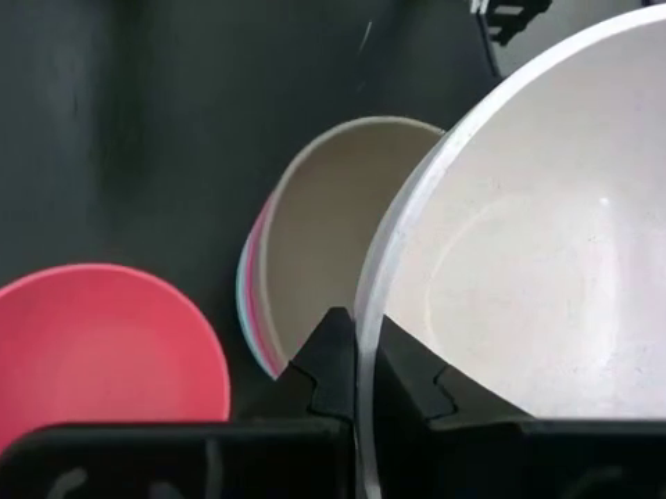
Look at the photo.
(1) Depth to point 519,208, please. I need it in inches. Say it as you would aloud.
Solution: Six inches
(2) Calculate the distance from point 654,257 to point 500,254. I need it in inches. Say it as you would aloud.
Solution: Two inches
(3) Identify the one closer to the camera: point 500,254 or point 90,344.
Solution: Point 500,254
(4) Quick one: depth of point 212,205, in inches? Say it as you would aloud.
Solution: Fourteen inches
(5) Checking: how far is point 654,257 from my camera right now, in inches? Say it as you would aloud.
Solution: Six inches
